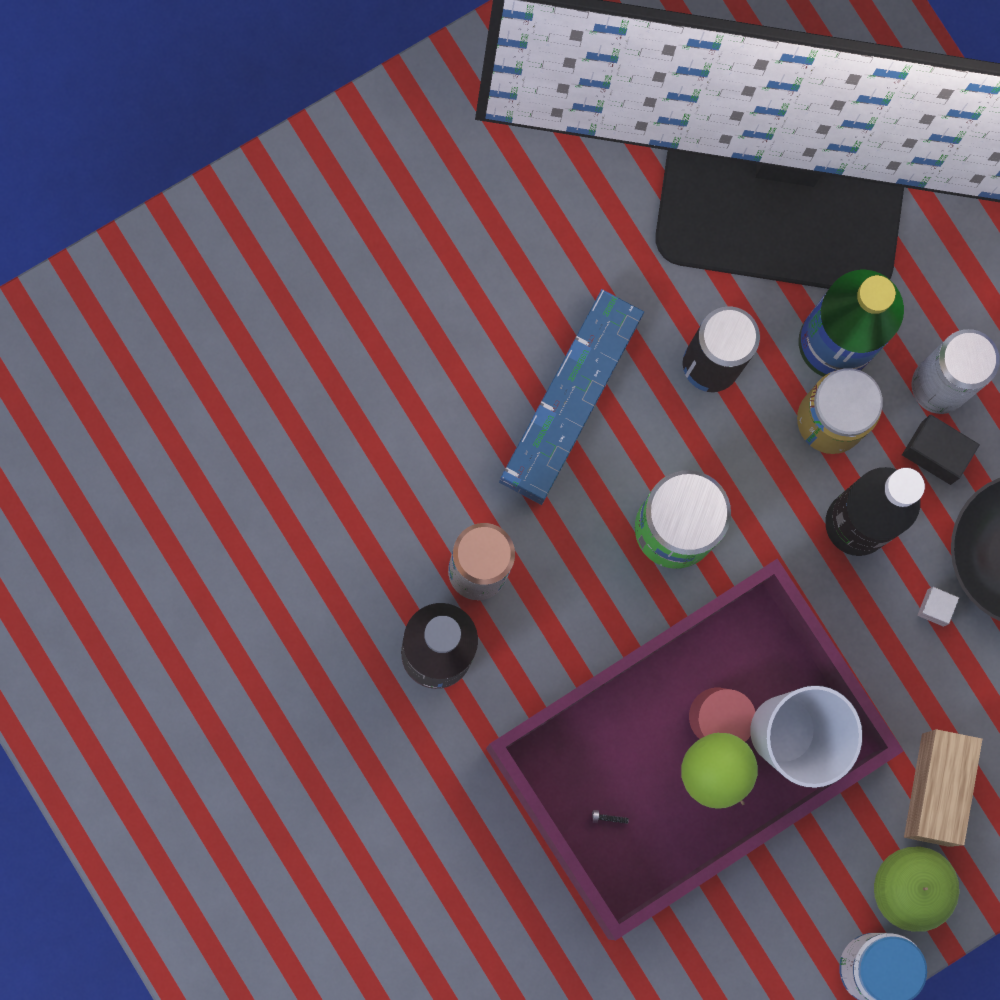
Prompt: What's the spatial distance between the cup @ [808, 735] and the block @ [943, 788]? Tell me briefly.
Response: approx 0.13 m

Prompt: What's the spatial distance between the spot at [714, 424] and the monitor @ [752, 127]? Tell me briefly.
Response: approx 0.30 m

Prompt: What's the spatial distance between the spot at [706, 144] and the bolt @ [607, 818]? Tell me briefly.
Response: approx 0.60 m

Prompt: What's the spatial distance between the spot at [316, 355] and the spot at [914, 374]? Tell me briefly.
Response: approx 0.54 m

